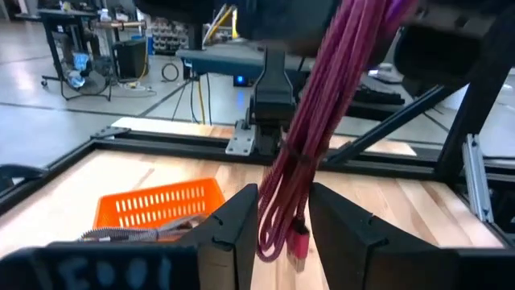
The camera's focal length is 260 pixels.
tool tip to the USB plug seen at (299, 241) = 25 millimetres.
